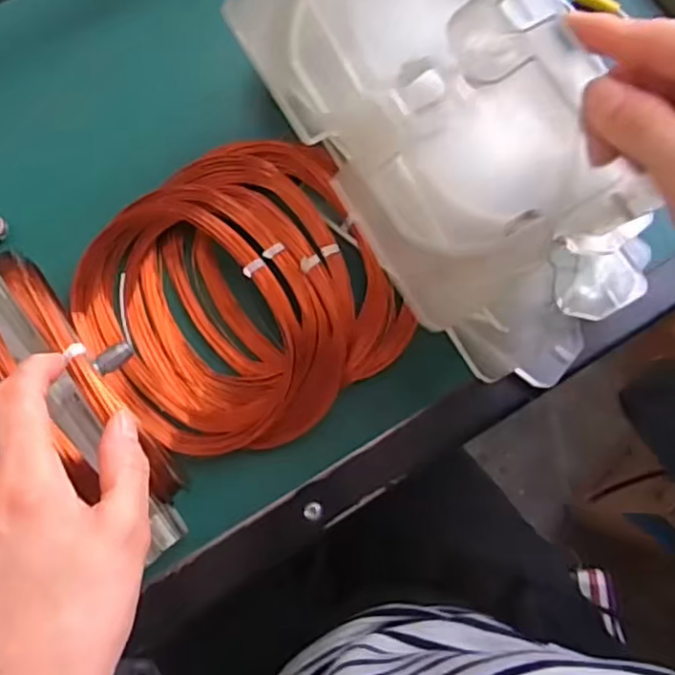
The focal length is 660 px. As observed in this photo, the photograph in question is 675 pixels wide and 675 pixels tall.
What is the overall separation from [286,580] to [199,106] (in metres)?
0.443

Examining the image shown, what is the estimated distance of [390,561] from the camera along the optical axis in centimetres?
60.7

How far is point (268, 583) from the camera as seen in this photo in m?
0.641

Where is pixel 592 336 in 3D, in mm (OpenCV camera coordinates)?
(148, -2, 428)

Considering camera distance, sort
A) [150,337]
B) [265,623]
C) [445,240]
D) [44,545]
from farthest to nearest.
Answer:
1. [265,623]
2. [150,337]
3. [445,240]
4. [44,545]

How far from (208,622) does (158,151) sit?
42.8 cm

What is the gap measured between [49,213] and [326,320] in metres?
0.228

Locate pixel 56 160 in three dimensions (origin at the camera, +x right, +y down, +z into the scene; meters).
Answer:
(-0.206, -0.128, 0.450)

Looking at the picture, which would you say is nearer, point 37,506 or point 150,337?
point 37,506

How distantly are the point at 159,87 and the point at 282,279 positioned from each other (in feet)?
0.616

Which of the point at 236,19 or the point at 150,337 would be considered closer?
the point at 236,19

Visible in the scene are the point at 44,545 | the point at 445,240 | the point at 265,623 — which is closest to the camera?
the point at 44,545

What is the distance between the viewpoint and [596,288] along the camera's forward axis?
1.370ft

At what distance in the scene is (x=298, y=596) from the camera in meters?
0.645

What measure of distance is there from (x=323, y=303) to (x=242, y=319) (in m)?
0.053

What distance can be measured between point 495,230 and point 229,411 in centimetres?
18.1

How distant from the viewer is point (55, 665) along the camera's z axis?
223 millimetres

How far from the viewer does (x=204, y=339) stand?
401mm

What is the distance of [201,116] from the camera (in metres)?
0.463

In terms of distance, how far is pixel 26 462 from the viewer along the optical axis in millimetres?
233

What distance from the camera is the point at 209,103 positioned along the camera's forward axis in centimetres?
46.1

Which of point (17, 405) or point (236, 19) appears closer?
point (17, 405)

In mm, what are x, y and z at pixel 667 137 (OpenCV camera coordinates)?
(114, -72, 252)
